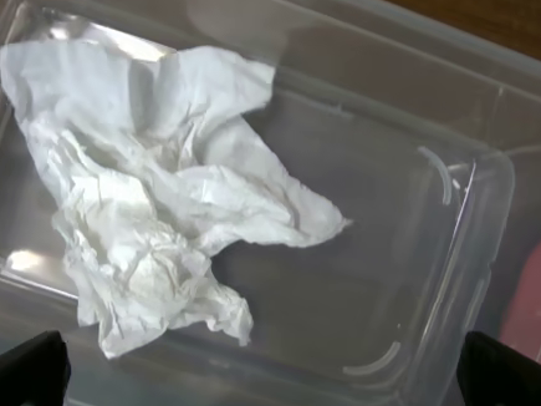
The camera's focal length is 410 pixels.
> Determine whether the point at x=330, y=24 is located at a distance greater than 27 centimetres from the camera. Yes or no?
No
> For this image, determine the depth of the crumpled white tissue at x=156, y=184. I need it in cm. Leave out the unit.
21.8
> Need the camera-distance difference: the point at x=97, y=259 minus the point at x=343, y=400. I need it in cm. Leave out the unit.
-3.3
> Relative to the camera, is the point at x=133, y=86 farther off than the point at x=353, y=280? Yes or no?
No
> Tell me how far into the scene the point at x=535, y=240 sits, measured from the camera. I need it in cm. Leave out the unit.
25.0
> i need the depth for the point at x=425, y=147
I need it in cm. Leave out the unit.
24.9
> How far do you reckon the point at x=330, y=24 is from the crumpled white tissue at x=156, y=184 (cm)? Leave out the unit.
11.9
